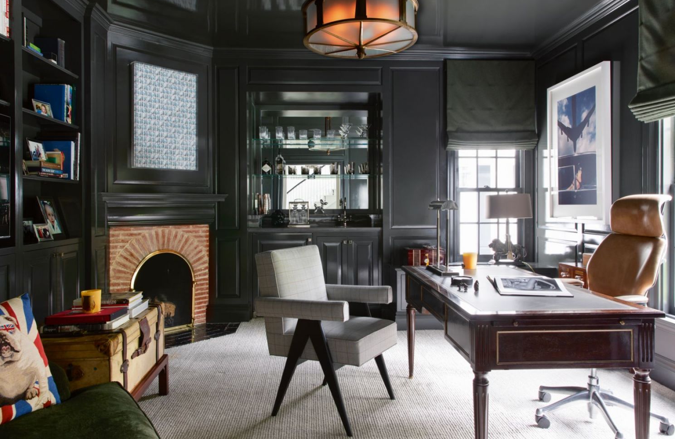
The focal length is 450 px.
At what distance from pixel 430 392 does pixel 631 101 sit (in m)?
2.72

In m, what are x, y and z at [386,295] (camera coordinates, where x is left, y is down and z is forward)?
(-0.34, 0.53, 3.10)

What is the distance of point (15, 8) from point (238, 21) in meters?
2.02

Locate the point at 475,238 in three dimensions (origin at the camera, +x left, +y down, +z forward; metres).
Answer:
(-1.72, 0.24, 5.61)

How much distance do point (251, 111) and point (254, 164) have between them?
25.7 inches

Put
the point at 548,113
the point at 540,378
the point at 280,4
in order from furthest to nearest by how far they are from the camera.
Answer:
the point at 548,113, the point at 280,4, the point at 540,378

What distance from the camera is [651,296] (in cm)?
350

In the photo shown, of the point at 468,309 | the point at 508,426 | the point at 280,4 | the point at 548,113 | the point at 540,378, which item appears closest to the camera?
the point at 468,309

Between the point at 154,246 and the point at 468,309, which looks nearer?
the point at 468,309

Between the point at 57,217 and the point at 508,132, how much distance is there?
4.73m

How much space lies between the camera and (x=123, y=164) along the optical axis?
4.53 m

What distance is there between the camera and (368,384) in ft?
10.7

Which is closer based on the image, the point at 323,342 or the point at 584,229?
the point at 323,342

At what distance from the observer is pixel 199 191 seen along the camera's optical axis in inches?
199

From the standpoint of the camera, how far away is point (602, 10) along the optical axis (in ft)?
13.2

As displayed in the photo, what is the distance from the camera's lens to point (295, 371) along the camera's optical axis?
140 inches

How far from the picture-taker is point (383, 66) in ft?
17.4

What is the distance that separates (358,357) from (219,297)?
9.94 ft

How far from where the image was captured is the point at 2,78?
291 centimetres

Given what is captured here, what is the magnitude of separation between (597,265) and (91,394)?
3113mm

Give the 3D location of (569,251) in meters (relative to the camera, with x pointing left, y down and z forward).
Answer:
(-2.37, 0.33, 4.57)

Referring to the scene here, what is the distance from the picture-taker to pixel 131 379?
253cm
